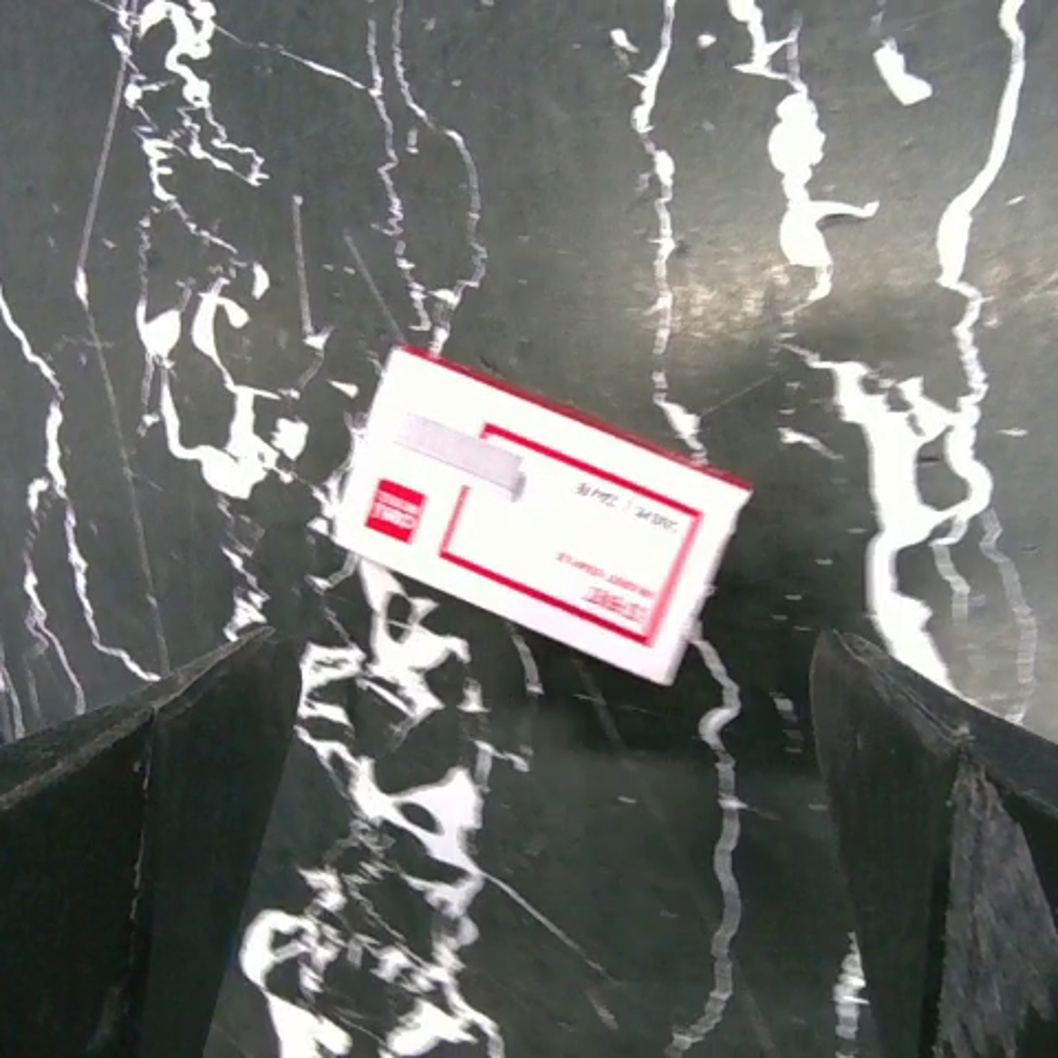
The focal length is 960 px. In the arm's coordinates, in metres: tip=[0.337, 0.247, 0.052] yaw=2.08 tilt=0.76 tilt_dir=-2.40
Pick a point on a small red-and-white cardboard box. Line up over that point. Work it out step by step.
Small red-and-white cardboard box: at (516, 505)
Spot straight below the gripper: (594, 605)
Gap right in the image ≈ -0.014 m
Gap up in the image ≈ 0.019 m
Image right, in the arm's axes = (cos(yaw), sin(yaw)) = (cos(2.08), sin(2.08)) = (-0.487, 0.873)
Image up, in the arm's axes = (-sin(yaw), cos(yaw)) = (-0.873, -0.487)
Move = gap right × image right + gap up × image up = -0.014 × (-0.487, 0.873) + 0.019 × (-0.873, -0.487) = (-0.010, -0.021) m
Goal = tip + move = (0.337, 0.247) + (-0.010, -0.021) = (0.327, 0.226) m
Distance to move = √((-0.010)² + (-0.021)²) = 0.023 m
Lined up before moving (within 0.02 m)? 0.023 ≥ 0.02, so no
